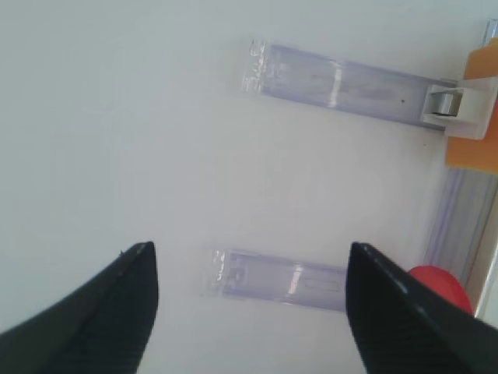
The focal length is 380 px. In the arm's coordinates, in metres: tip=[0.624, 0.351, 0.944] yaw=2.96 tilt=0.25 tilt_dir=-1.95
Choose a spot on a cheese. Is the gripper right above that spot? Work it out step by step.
Cheese: pixel (482, 102)
Where the gripper would land: (237, 181)
Error right in the picture ≈ 0.149 m
Error up in the picture ≈ 0.055 m
Picture right, in the arm's axes = (cos(yaw), sin(yaw)) = (cos(2.96), sin(2.96)) = (-0.984, 0.181)
Picture up, in the arm's axes = (-sin(yaw), cos(yaw)) = (-0.181, -0.984)
Move = error right × picture right + error up × picture up = 0.149 × (-0.984, 0.181) + 0.055 × (-0.181, -0.984) = (-0.157, -0.027) m
New position = tip + move = (0.624, 0.351) + (-0.157, -0.027) = (0.467, 0.324) m
Distance to move = √((-0.157)² + (-0.027)²) = 0.159 m
Lined up (within 0.02 m)? 0.159 ≥ 0.02, so no
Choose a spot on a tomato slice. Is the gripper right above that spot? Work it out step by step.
Tomato slice: pixel (447, 289)
Where the gripper would land: (237, 181)
Error right in the picture ≈ 0.128 m
Error up in the picture ≈ -0.060 m
Picture right, in the arm's axes = (cos(yaw), sin(yaw)) = (cos(2.96), sin(2.96)) = (-0.984, 0.181)
Picture up, in the arm's axes = (-sin(yaw), cos(yaw)) = (-0.181, -0.984)
Move = error right × picture right + error up × picture up = 0.128 × (-0.984, 0.181) + (-0.060) × (-0.181, -0.984) = (-0.115, 0.082) m
New position = tip + move = (0.624, 0.351) + (-0.115, 0.082) = (0.509, 0.433) m
Distance to move = √((-0.115)² + 0.082²) = 0.141 m
Lined up (within 0.02 m)? 0.141 ≥ 0.02, so no
